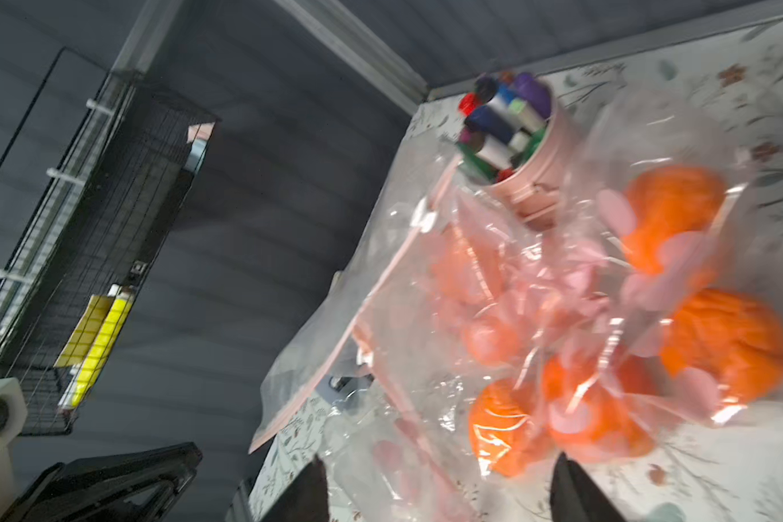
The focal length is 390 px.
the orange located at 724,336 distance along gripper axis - 112 mm
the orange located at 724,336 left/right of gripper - right
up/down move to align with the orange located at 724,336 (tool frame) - 41 mm down
